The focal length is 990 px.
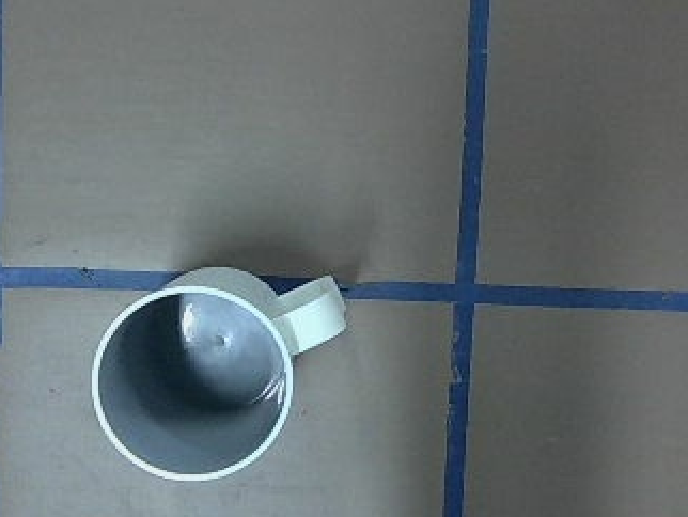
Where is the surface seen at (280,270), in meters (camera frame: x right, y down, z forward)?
(-0.032, 0.006, 0.502)

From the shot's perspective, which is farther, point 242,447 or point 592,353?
point 592,353

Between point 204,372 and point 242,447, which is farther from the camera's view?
point 204,372

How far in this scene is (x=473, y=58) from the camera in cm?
49.0

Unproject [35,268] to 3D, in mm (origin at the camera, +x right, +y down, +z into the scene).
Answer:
(-157, 5, 501)

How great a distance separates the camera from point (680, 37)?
490 millimetres

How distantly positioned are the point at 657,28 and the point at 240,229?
0.230 m

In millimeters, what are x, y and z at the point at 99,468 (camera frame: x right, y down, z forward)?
(-127, 109, 513)

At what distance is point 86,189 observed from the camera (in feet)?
1.627

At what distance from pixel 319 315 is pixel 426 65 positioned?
0.478ft

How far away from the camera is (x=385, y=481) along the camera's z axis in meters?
0.515

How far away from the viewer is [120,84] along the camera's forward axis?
1.607 ft

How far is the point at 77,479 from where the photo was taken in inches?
20.22

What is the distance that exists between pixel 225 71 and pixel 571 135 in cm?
17.6

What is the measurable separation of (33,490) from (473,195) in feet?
0.896

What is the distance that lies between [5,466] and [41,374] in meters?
0.052

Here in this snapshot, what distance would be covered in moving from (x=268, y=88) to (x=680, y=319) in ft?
0.786

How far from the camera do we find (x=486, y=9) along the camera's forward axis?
48.8cm

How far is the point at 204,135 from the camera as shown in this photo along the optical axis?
1.619ft

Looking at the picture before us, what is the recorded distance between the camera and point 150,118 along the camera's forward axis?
0.492 meters
